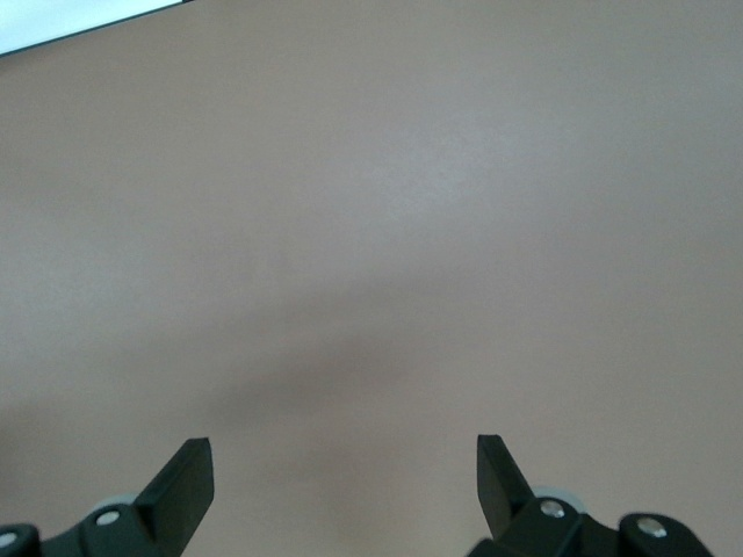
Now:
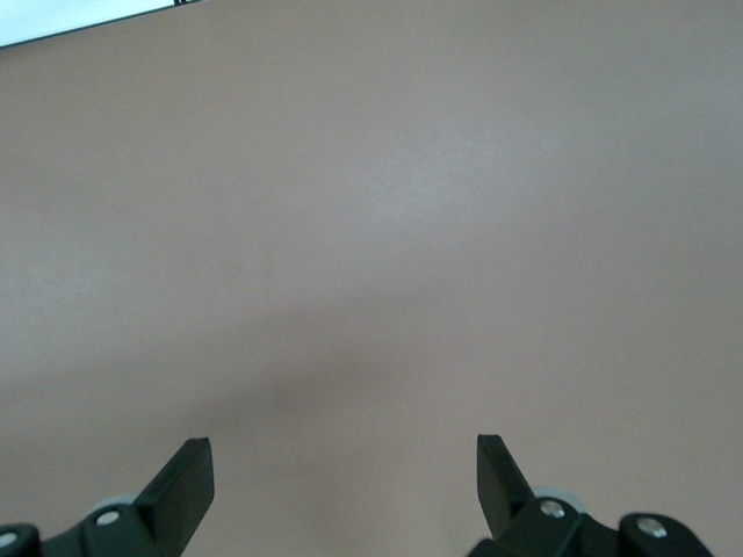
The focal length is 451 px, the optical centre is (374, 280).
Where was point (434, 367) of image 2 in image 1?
[455, 366]
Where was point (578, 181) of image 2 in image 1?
[603, 171]
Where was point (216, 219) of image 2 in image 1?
[229, 221]
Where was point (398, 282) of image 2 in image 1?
[417, 281]
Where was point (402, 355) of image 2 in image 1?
[422, 355]
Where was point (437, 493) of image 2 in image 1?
[460, 494]
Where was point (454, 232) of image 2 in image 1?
[473, 228]
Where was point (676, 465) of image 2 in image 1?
[710, 464]
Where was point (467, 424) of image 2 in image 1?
[490, 424]
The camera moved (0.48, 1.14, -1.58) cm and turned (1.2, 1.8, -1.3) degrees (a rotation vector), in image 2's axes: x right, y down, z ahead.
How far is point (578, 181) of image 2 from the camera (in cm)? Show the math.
Match in image 1: (603, 171)
Lens distortion: small
With the camera's turn undone = (603, 171) rotated by (-1.2, -1.8, 1.3) degrees = (587, 187)
Shift in x = 587 - 578 = 9 px, too small to triangulate
Depth ≈ 60.7 cm
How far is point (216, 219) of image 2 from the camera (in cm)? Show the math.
Match in image 1: (229, 221)
Lens distortion: small
With the camera's turn undone = (229, 221) rotated by (-1.2, -1.8, 1.3) degrees = (215, 227)
Shift in y = 227 - 219 = 8 px, too small to triangulate
Depth ≈ 61.8 cm
